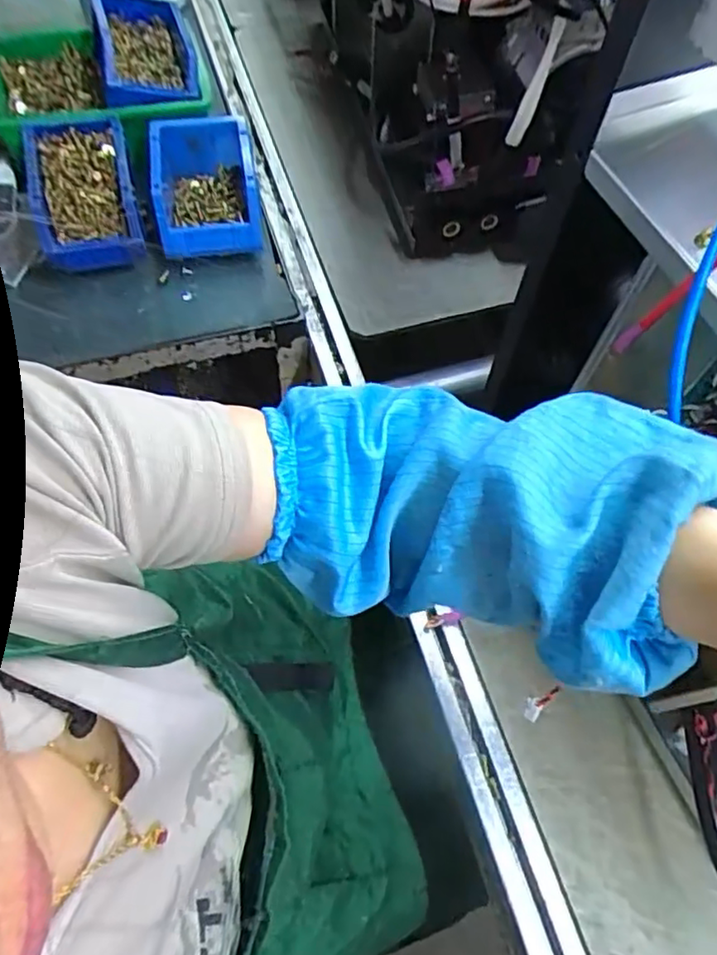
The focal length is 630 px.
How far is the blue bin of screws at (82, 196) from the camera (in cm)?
67.9
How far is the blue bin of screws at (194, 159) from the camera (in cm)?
69.7
